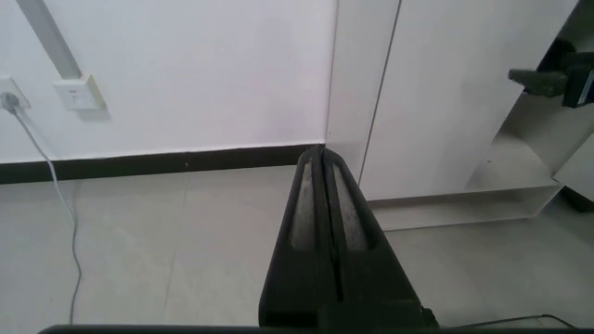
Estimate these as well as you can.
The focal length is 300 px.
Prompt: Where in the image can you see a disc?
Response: I can't answer that: there isn't a disc in the photo.

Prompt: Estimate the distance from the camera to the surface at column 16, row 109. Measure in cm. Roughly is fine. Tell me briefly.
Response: Close to 58 centimetres.

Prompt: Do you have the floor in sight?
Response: Yes.

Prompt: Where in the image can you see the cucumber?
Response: I can't answer that: there isn't a cucumber in the photo.

